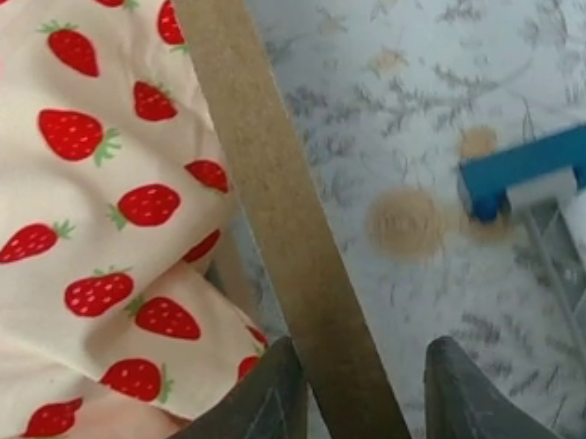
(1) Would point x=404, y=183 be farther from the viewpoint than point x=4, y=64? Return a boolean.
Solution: True
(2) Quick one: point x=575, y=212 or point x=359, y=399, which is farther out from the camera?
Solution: Point x=575, y=212
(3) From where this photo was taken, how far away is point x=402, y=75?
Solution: 42.4cm
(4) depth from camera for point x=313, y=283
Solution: 13.5cm
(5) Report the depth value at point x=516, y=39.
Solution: 41.9cm
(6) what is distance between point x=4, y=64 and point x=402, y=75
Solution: 22.7cm
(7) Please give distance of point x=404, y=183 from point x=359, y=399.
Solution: 28.0cm
